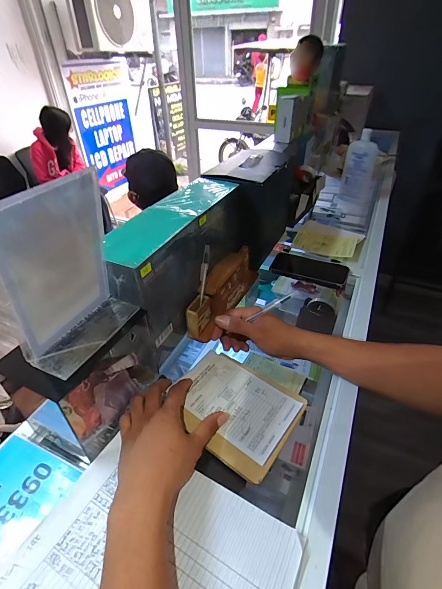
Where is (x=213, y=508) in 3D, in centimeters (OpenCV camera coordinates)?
(-0.8, 23.5, 34.9)

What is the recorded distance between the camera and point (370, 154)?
97.4 cm

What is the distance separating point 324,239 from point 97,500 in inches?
29.70

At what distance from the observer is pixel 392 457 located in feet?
4.881

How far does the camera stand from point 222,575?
0.303 m

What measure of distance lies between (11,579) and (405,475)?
5.392ft

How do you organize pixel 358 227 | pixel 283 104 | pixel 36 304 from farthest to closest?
pixel 358 227 → pixel 283 104 → pixel 36 304

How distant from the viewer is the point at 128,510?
0.288 metres

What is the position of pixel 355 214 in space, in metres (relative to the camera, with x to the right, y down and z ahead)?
(0.654, -0.390, 1.549)

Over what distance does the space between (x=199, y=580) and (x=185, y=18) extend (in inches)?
105.44

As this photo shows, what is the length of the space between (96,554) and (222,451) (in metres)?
0.162

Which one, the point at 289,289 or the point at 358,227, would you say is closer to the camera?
the point at 289,289

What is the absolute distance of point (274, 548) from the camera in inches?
12.52

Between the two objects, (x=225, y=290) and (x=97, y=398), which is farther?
(x=225, y=290)

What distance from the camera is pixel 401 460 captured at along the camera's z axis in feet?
4.854

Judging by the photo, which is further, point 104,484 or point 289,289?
point 289,289

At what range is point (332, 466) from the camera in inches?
15.02

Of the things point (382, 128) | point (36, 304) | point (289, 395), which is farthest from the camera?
point (382, 128)

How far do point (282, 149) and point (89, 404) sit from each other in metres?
0.796

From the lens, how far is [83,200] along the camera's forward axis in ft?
1.041

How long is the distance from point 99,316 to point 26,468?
204mm

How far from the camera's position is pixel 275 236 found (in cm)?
85.3

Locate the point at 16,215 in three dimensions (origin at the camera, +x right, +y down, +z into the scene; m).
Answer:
(-0.166, -0.064, 0.257)
